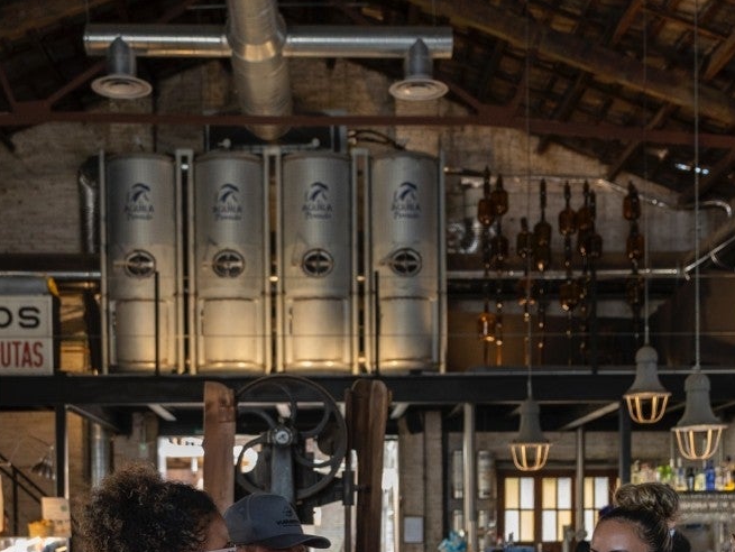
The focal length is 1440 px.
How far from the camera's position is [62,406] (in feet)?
47.6

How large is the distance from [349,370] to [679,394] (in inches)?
143

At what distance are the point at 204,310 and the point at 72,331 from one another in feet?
5.58

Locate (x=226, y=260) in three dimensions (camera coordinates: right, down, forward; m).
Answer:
(-1.61, -0.17, 16.28)

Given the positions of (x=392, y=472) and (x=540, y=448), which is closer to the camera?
(x=540, y=448)

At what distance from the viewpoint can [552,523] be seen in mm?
19667

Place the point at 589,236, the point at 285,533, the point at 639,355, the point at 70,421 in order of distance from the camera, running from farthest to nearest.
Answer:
the point at 70,421, the point at 589,236, the point at 639,355, the point at 285,533

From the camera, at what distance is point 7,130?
18.0 m

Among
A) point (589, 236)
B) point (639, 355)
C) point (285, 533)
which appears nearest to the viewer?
point (285, 533)

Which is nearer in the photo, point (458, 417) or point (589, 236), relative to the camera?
point (589, 236)

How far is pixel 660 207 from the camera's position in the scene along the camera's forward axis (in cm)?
1849

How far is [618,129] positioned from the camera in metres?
13.4

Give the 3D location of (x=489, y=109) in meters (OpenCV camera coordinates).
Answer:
(1.23, -1.68, 14.75)

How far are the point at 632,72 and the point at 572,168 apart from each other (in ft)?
16.2

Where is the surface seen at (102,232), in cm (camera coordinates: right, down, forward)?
(-307, -50, 1654)

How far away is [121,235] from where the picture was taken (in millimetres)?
16365

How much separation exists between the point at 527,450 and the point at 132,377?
15.0ft

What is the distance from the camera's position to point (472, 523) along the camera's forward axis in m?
16.3

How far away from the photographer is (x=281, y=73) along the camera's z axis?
13.7m

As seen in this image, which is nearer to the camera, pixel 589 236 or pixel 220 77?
pixel 589 236

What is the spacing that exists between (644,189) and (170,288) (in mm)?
6368

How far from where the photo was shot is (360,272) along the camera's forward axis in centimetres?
1692

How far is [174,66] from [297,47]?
5.87 metres
